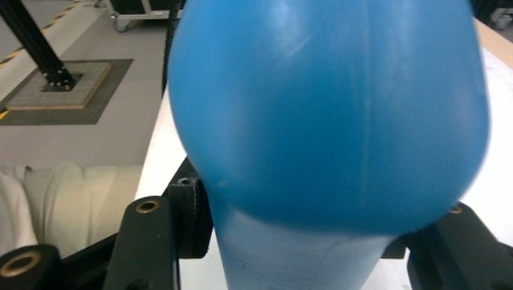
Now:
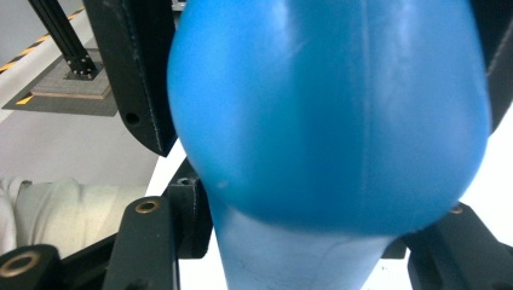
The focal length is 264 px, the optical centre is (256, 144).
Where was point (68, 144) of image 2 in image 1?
[51, 154]
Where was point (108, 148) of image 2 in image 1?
[92, 154]
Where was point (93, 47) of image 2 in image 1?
[69, 59]
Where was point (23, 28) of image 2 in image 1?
out of view
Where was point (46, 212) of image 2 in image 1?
[52, 188]
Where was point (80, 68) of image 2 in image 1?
[57, 79]
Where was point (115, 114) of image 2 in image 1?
[97, 121]
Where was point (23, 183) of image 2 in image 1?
[26, 168]
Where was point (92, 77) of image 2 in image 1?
[70, 88]
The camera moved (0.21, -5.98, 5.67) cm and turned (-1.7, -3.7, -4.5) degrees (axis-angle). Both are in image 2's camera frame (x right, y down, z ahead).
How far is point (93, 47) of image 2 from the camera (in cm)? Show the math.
Match in image 1: (69, 59)
Lens distortion: small
Corrected for the turn = (69, 59) rotated by (1.7, 3.7, 4.5) degrees = (99, 41)
Shift in x = 99 - 93 = 6 px, too small to triangulate
Depth by eye ≈ 175.9 cm
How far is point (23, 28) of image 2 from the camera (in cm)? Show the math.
Match in image 1: out of view, so can't triangulate
Depth by eye ≈ 179.9 cm
